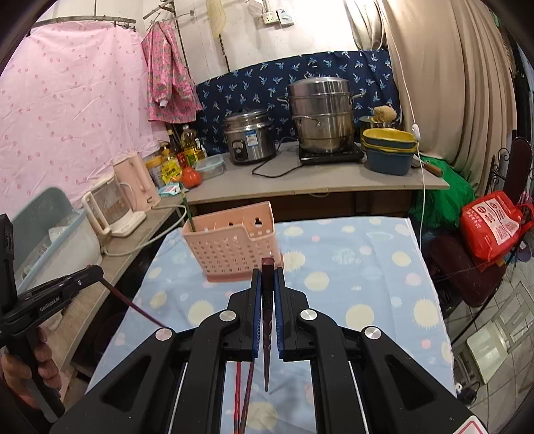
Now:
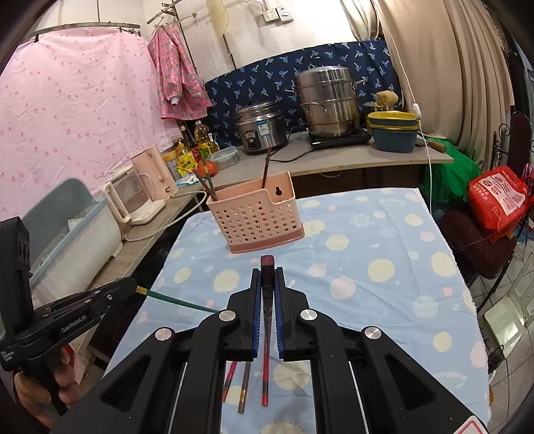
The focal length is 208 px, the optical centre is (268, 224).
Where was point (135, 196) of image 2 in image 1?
[115, 207]
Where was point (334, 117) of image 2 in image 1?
[327, 132]
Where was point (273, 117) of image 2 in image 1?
[263, 126]
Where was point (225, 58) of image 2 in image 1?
[219, 60]
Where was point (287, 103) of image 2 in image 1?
[279, 112]
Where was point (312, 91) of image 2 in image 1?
[306, 104]
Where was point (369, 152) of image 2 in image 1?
[361, 172]
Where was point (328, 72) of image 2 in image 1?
[324, 84]
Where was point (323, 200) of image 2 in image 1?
[307, 228]
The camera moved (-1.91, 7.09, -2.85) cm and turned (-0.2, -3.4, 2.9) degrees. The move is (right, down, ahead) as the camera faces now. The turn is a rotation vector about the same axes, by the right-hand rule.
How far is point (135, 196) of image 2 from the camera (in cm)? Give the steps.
Match in image 1: (115, 207)
Lens distortion: too large to triangulate
Depth by eye ≈ 67.1 cm
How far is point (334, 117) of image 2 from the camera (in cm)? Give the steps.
Match in image 1: (327, 132)
Lens distortion: too large to triangulate
Depth by eye ≈ 76.5 cm
